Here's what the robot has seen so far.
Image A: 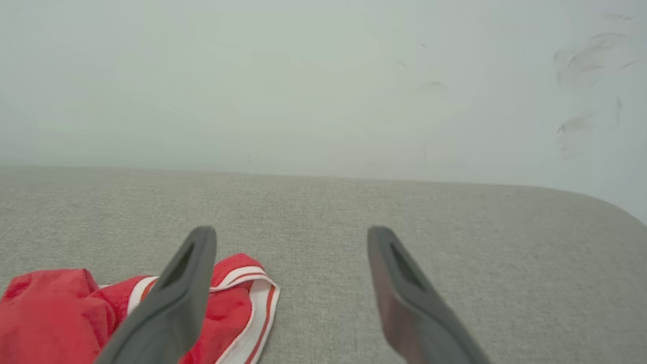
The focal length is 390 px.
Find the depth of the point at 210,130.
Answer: 23.5 inches
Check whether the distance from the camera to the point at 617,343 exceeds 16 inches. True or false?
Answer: false
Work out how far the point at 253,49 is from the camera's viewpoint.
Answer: 21.3 inches
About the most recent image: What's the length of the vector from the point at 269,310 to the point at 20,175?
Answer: 15.4 inches
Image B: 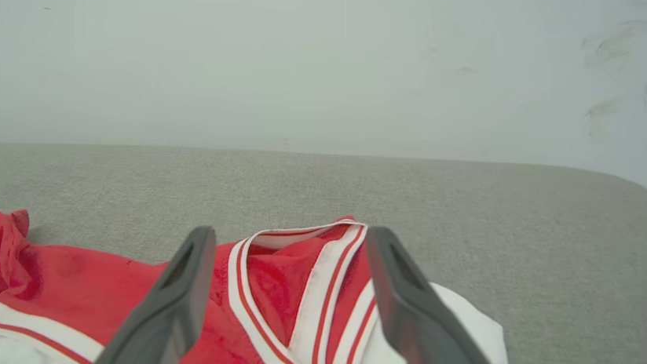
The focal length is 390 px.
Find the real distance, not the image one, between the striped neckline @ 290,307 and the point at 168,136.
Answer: 20.7 inches
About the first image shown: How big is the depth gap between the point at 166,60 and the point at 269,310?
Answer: 11.5 inches
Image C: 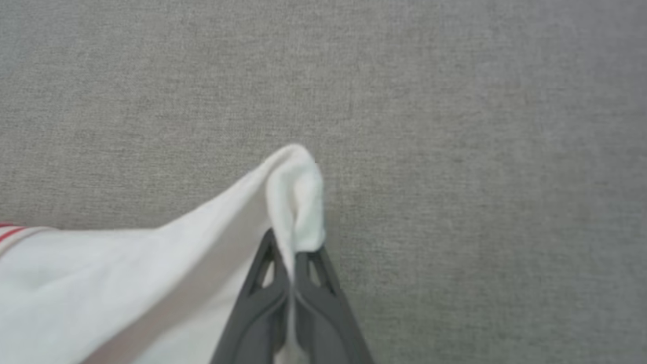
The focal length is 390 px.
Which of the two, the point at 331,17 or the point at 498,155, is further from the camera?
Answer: the point at 331,17
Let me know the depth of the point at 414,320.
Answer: 5.7 inches
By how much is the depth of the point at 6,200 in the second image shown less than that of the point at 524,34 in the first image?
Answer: 6.7 inches
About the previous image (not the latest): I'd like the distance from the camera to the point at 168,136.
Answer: 26.8 inches
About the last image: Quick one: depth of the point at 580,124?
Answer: 6.8 inches
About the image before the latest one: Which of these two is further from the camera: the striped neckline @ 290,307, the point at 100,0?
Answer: the point at 100,0
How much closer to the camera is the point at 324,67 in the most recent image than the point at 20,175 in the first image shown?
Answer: 9.5 inches
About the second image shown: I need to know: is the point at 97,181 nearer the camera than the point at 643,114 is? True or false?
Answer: true
